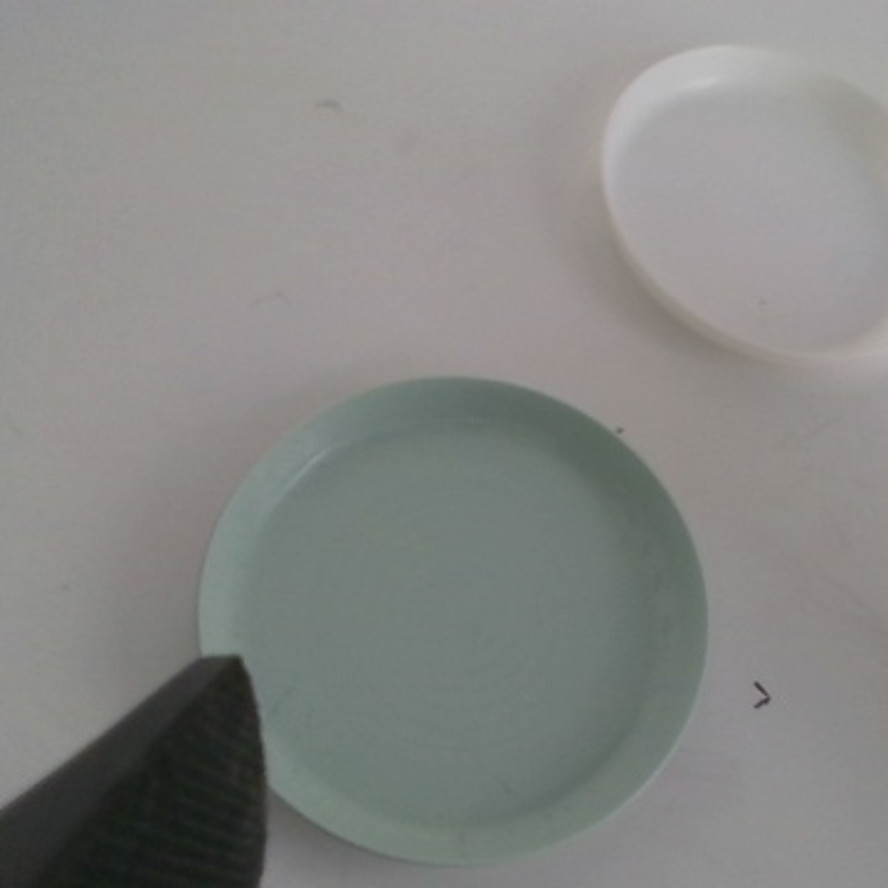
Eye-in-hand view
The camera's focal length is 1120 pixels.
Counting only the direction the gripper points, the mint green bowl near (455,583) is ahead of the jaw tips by 29.9 centimetres.
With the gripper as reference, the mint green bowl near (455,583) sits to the left.
